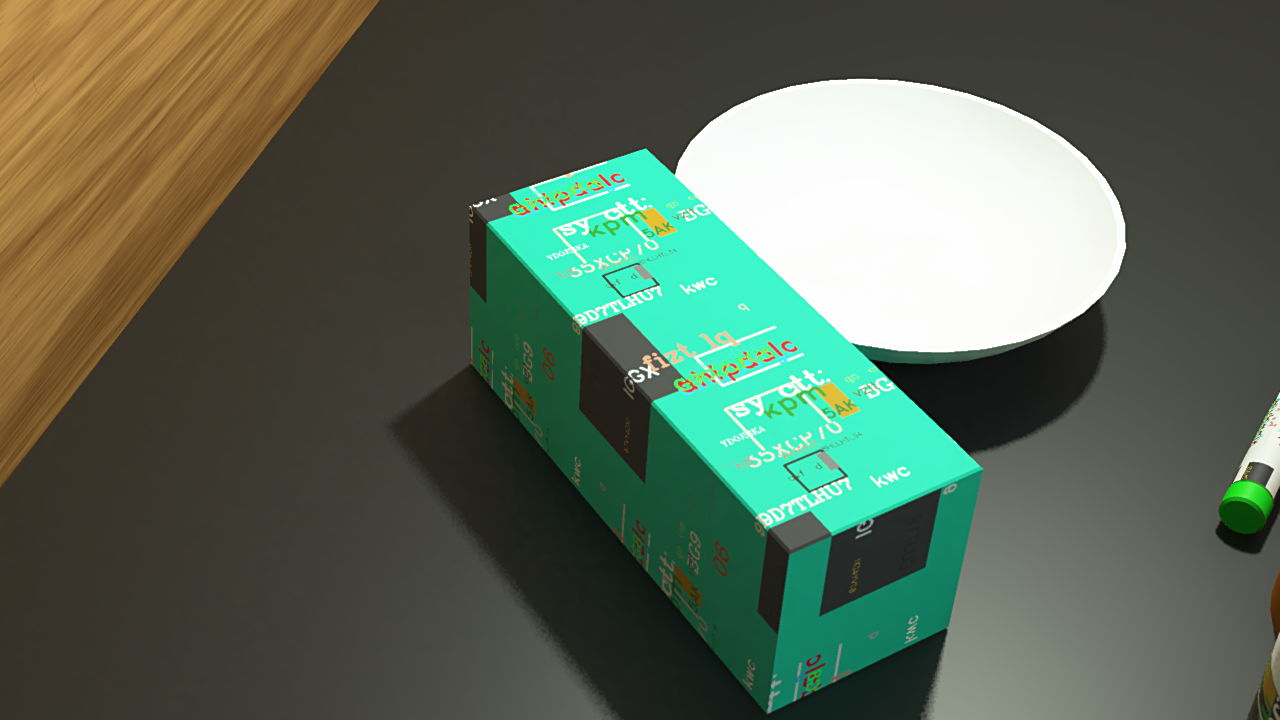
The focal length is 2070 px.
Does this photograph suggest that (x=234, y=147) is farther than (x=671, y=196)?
Yes

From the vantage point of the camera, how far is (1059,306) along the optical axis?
0.763m

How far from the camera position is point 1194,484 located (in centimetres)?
72.2

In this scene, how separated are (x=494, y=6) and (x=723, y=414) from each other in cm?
36.6

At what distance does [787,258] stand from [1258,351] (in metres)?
0.181

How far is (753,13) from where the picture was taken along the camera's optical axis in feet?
3.096

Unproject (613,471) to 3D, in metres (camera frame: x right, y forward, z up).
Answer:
(-0.009, 0.673, -0.036)

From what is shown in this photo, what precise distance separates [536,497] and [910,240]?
204 millimetres

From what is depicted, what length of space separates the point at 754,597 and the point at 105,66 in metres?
0.537

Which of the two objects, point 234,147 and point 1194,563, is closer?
point 1194,563

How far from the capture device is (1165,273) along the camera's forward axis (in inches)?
31.99

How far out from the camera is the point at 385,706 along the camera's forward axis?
63.0 centimetres

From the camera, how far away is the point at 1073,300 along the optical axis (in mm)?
759

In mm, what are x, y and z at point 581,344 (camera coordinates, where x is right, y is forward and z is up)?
(-19, 663, 5)

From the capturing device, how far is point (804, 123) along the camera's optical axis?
83.6cm

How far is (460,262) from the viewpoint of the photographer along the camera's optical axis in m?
0.795

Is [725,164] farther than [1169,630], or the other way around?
[725,164]
